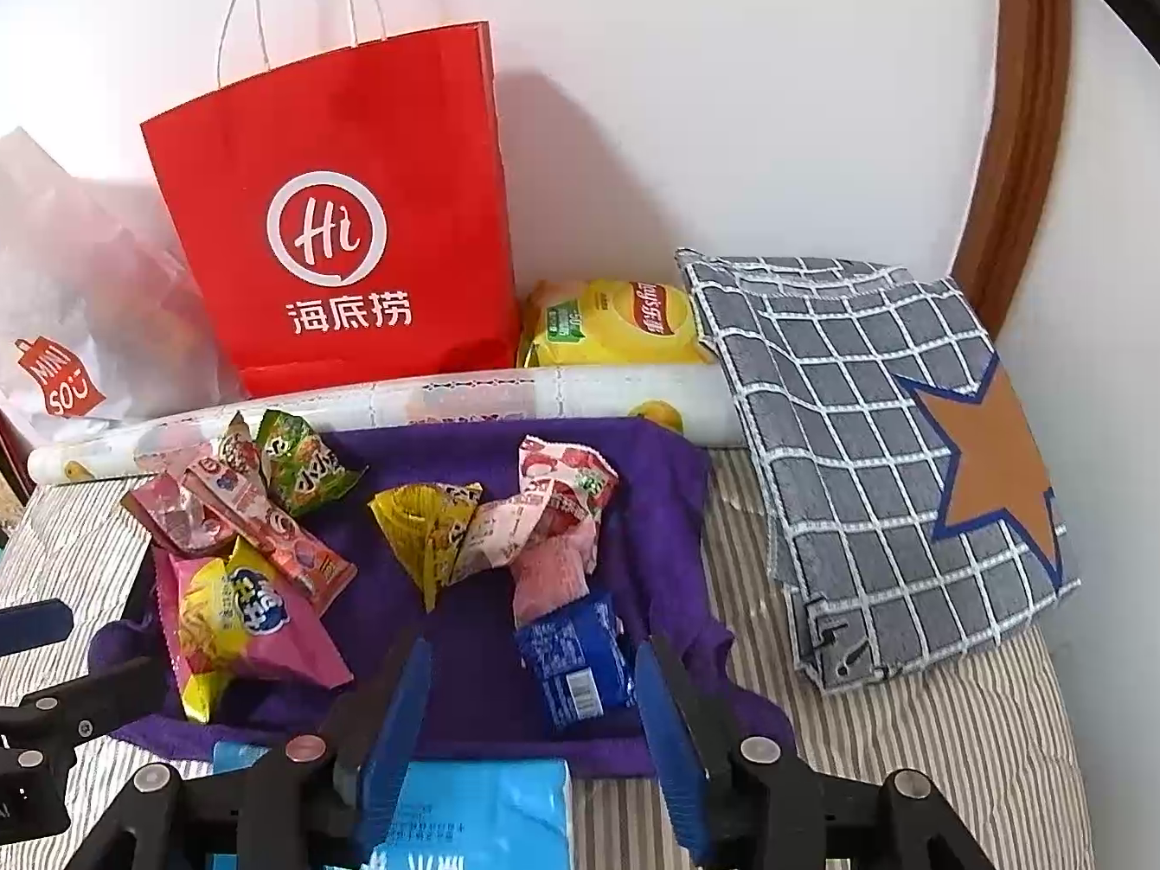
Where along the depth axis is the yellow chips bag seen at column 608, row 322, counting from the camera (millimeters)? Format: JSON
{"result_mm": 385}
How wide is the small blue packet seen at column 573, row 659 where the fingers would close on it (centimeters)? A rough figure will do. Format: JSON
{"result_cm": 4}
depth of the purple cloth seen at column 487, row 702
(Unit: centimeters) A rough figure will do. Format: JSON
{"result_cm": 25}
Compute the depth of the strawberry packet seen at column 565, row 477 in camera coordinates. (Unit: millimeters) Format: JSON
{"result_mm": 303}
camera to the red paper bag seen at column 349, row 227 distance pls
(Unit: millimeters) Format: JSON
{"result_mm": 284}
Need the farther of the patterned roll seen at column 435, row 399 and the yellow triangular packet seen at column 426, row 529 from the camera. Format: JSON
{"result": "patterned roll"}
